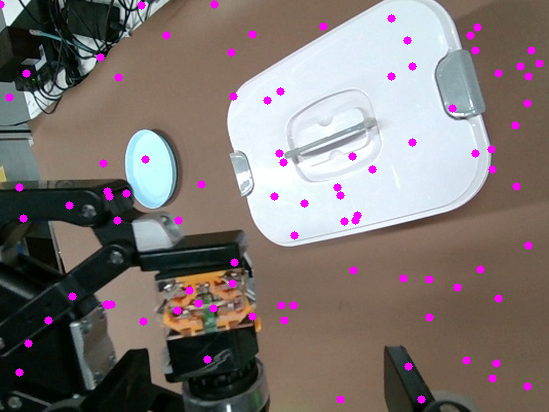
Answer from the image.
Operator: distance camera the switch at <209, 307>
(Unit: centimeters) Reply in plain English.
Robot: It's roughly 13.5 centimetres from the lens.
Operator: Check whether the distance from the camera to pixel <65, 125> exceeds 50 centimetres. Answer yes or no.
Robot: yes
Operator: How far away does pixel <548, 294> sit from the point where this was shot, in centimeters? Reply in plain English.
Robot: About 49.1 centimetres from the camera.
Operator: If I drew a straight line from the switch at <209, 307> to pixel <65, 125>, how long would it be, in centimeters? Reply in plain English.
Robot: They're about 124.1 centimetres apart.
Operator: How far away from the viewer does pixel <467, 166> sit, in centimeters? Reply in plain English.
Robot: 38.8 centimetres.
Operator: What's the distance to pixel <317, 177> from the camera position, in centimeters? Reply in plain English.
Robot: Roughly 50.8 centimetres from the viewpoint.
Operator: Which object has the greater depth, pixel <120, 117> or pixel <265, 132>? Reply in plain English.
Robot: Pixel <120, 117>, it's more distant.
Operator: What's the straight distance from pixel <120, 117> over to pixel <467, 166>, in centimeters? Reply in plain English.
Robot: 87.1 centimetres or so.
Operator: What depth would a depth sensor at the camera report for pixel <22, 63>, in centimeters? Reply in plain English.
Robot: It's about 111.1 centimetres away.
